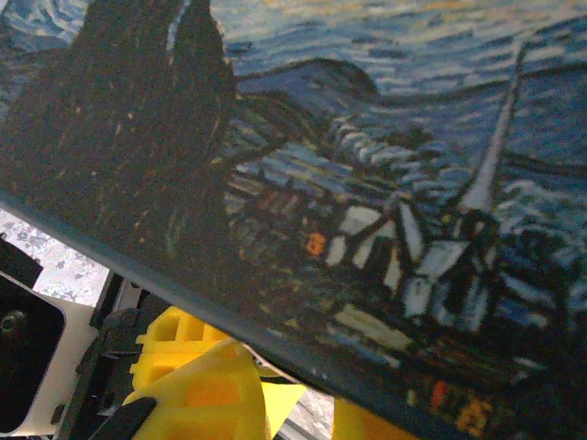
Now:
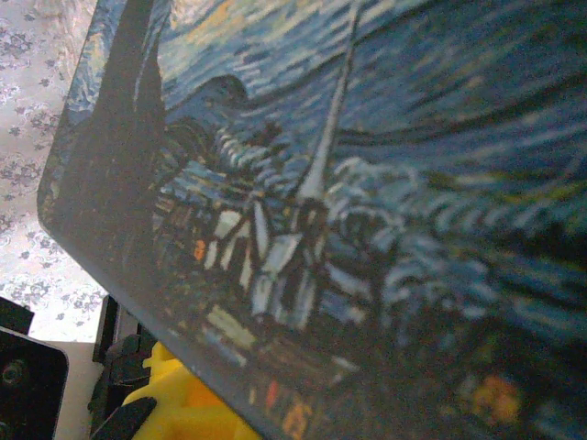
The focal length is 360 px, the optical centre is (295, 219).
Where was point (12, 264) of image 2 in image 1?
out of view
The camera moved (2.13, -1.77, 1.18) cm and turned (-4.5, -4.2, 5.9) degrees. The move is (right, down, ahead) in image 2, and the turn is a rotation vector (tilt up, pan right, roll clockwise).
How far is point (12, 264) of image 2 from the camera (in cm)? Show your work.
In image 1: out of view, so can't triangulate
Depth ~ 52.8 cm
